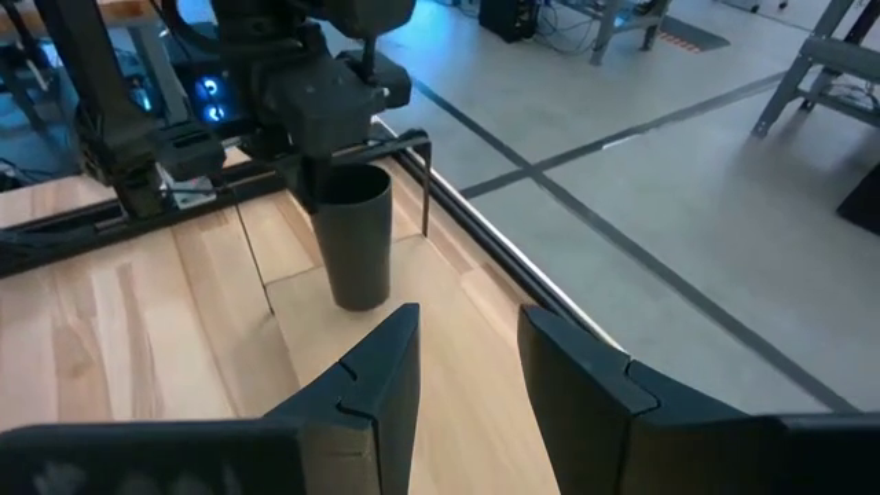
> Along its longest axis, how long is the black tumbler? In cm, please. Roughly is fine.
15 centimeters
> What width must the gripper clear to close on the black tumbler? In cm, please. Roughly is fine.
7 centimeters
